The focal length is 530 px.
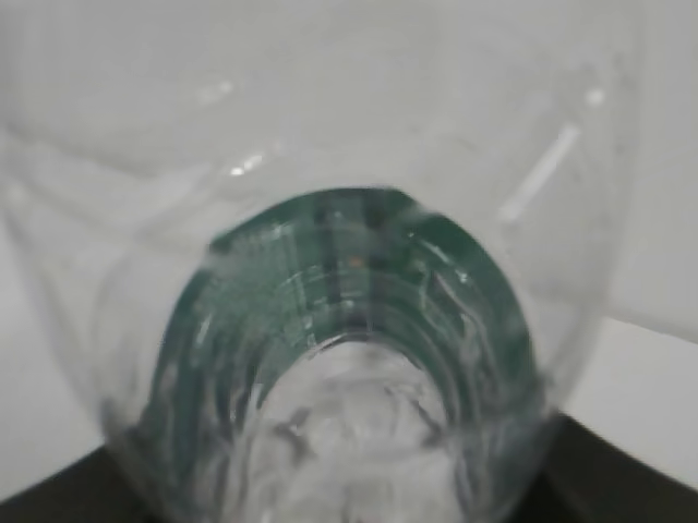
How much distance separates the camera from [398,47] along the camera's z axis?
360 millimetres

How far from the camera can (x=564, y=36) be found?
1.162ft

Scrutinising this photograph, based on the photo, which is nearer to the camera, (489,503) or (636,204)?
(489,503)

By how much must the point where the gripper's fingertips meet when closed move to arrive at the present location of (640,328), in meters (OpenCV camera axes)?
(0.247, 0.048, 0.338)

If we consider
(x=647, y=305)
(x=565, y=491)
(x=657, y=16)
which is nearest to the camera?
(x=565, y=491)

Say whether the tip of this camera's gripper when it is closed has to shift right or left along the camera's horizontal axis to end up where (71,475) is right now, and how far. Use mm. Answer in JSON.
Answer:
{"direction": "left", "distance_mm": 35}

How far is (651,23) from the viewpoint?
0.327m

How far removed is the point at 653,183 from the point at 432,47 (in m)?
0.185

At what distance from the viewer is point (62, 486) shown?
0.067 meters

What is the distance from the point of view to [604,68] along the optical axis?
0.356m

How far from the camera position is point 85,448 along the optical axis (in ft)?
0.896

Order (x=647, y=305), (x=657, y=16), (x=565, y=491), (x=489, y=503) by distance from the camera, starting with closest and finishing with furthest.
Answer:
1. (x=565, y=491)
2. (x=489, y=503)
3. (x=657, y=16)
4. (x=647, y=305)

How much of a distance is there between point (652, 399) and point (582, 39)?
25.7 cm

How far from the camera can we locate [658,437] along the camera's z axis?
14.12 inches

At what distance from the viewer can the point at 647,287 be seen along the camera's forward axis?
0.434 meters

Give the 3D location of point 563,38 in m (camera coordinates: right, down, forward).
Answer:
(0.139, -0.134, 0.355)

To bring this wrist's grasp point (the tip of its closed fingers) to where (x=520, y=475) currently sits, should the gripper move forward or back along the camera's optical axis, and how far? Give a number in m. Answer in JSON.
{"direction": "back", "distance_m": 0.044}

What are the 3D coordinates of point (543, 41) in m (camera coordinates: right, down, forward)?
(0.128, -0.133, 0.358)

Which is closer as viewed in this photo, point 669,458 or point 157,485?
point 157,485

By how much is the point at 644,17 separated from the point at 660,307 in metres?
0.234

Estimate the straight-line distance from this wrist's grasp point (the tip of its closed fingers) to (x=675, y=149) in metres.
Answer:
0.339

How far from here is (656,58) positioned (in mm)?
336

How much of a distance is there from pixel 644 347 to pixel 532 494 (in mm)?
432

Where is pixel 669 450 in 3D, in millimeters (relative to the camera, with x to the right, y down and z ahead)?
(207, 136, 351)

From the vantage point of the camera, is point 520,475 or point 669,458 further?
point 669,458

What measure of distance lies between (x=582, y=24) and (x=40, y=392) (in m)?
0.391

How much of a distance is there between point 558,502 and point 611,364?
39.9cm
